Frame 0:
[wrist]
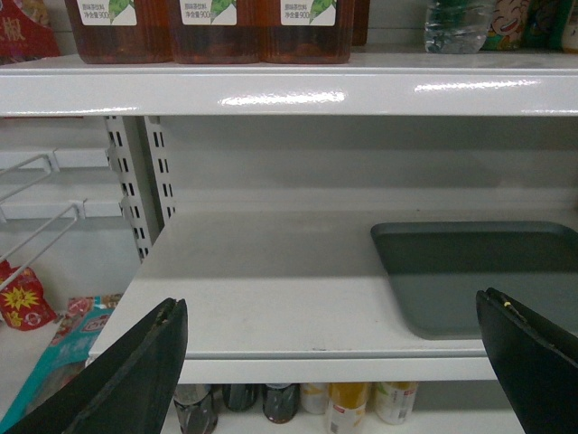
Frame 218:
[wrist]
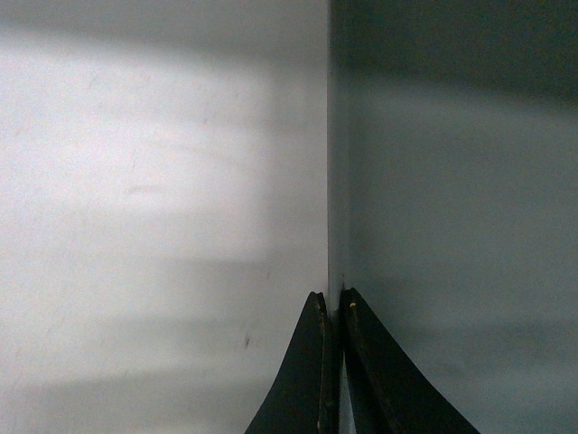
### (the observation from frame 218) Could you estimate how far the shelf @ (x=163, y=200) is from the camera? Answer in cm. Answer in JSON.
{"value_cm": 10.5}

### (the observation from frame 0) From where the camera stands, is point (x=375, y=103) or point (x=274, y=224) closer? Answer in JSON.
{"value": "point (x=375, y=103)"}

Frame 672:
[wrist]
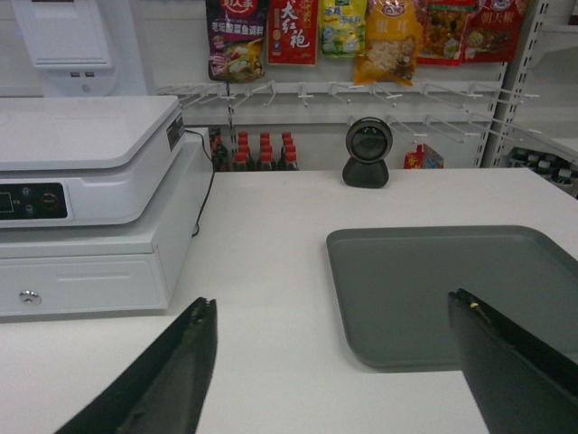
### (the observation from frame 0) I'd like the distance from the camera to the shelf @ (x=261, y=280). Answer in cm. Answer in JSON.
{"value_cm": 51.1}

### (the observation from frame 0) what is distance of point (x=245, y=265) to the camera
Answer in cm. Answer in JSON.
{"value_cm": 54.3}

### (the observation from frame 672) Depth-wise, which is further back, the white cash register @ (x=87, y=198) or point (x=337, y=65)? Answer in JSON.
{"value": "point (x=337, y=65)"}

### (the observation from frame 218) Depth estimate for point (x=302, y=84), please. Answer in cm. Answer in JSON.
{"value_cm": 11.6}

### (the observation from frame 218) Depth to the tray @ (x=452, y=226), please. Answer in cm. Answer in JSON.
{"value_cm": 11.0}

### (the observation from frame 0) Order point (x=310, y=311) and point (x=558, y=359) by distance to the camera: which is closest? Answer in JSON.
{"value": "point (x=558, y=359)"}

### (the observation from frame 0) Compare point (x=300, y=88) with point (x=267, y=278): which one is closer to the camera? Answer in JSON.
{"value": "point (x=300, y=88)"}

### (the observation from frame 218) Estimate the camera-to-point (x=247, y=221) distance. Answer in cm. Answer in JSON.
{"value_cm": 10.7}

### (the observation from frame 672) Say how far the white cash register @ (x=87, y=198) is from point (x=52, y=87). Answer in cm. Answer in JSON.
{"value_cm": 39.2}

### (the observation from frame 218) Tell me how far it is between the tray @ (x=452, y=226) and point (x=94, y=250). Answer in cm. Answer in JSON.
{"value_cm": 10.4}

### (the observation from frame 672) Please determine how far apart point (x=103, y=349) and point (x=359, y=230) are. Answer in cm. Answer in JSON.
{"value_cm": 37.5}

